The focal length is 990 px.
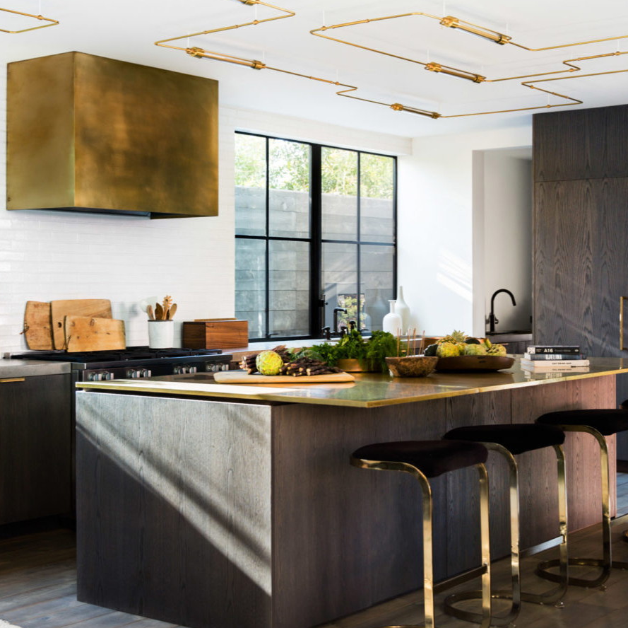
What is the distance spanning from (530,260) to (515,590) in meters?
6.70

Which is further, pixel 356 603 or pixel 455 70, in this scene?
pixel 455 70

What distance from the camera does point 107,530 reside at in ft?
13.2

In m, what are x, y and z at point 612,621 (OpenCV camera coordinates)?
(1.16, 1.19, 3.84)

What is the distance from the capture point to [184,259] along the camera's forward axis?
715 centimetres

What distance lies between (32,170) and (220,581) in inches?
124

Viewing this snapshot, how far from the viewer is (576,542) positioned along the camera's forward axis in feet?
17.0

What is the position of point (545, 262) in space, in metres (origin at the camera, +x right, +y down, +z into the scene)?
(1.87, -0.41, 7.98)

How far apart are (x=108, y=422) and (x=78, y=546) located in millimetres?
555

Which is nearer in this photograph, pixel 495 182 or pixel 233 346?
pixel 233 346

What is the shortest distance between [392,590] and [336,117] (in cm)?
480

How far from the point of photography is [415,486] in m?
4.23

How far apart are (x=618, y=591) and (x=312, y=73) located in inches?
147

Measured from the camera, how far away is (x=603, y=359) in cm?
552

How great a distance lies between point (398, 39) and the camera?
5539 millimetres

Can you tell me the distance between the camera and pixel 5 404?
17.3 ft

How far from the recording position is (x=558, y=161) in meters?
7.87

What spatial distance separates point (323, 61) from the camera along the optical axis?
606 cm

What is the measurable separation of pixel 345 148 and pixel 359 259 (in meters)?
1.01

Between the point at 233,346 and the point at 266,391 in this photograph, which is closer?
the point at 266,391

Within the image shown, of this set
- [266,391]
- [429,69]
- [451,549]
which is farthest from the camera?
[429,69]

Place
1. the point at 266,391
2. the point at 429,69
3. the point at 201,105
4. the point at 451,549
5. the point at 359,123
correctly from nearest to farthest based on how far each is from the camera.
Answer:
the point at 266,391 < the point at 451,549 < the point at 429,69 < the point at 201,105 < the point at 359,123

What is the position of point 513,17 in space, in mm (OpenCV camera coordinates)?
(1021, -1513, 5059)
